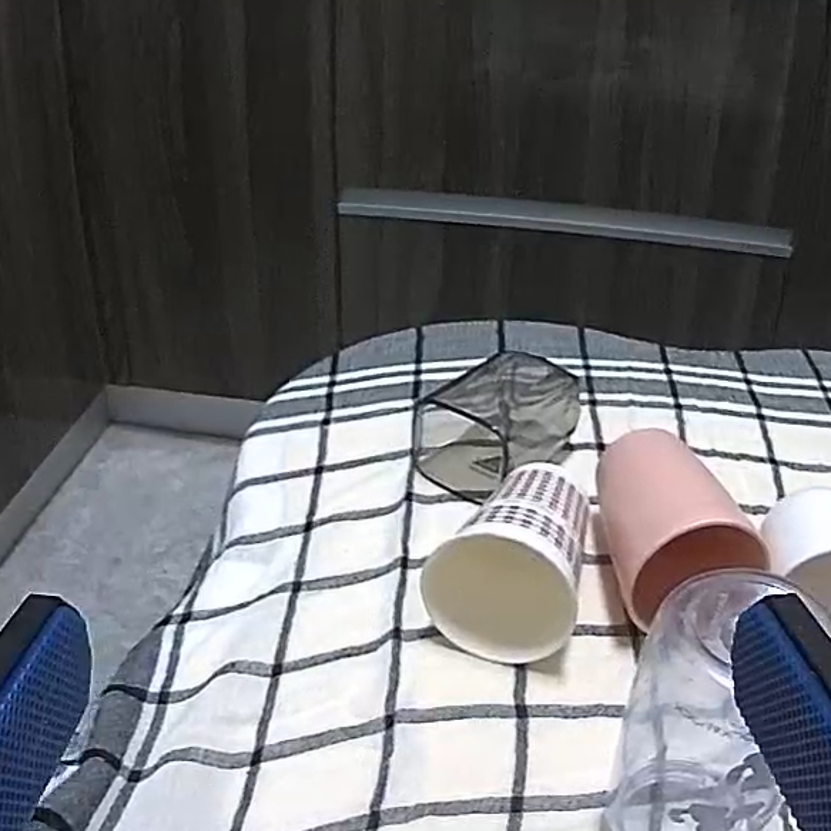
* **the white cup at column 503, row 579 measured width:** 9.5 centimetres
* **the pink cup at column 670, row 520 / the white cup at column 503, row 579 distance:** 8.3 centimetres
